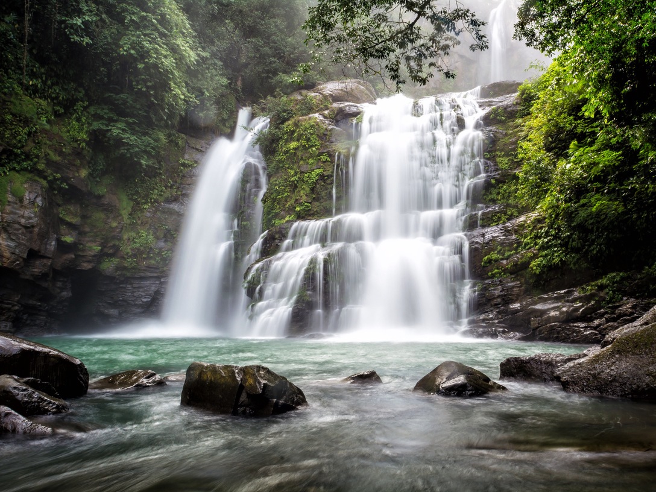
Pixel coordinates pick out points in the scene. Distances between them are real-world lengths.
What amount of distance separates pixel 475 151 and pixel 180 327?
1634 centimetres

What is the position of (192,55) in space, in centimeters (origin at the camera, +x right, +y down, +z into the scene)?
(-716, -1008, 2077)

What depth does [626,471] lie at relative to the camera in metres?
2.51

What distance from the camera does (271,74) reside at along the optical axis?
29102 mm

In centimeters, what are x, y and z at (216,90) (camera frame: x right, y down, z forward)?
(-711, -990, 2494)

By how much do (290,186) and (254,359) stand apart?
13.1 metres

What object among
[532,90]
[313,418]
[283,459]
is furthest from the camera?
[532,90]

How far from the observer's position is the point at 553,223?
1106cm

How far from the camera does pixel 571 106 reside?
1184cm

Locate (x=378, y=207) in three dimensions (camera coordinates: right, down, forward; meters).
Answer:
(2.44, -1.85, 18.64)

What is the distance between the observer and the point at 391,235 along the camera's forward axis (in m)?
16.8

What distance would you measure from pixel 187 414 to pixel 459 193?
14847 mm

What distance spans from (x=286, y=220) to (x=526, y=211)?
10.8 meters

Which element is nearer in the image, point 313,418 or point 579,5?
point 313,418

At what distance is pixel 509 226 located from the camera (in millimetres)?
13052

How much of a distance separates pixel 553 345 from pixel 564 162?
17.1 ft

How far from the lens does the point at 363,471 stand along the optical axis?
2.98 meters

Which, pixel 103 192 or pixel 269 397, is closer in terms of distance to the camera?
pixel 269 397

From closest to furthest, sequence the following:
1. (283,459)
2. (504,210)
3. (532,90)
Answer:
(283,459)
(504,210)
(532,90)

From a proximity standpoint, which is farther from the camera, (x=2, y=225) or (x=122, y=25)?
(x=122, y=25)

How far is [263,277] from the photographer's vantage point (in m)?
15.9

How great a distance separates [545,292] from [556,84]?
6627 millimetres

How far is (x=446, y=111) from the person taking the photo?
67.7 ft
